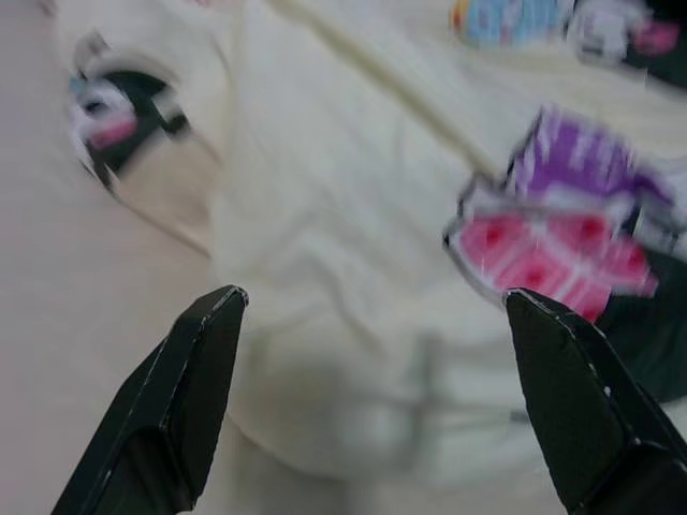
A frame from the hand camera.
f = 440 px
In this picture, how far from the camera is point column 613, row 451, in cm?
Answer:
about 6.8 centimeters
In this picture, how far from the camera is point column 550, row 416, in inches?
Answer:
about 3.5 inches
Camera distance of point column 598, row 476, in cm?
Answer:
about 7.1 centimeters
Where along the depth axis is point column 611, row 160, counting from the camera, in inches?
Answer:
about 10.3 inches
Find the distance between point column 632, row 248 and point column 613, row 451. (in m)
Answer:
about 0.214 meters
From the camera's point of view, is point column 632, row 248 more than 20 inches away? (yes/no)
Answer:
no
